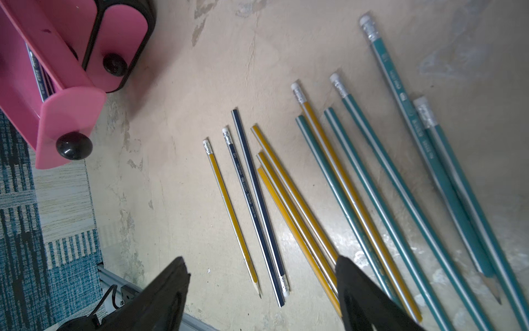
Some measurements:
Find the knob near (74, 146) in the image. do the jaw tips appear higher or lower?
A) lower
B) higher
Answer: A
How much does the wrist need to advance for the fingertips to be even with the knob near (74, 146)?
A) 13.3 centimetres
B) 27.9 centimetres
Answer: A
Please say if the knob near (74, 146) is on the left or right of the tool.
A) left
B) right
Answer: A
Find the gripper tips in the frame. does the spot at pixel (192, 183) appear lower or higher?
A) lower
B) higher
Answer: B
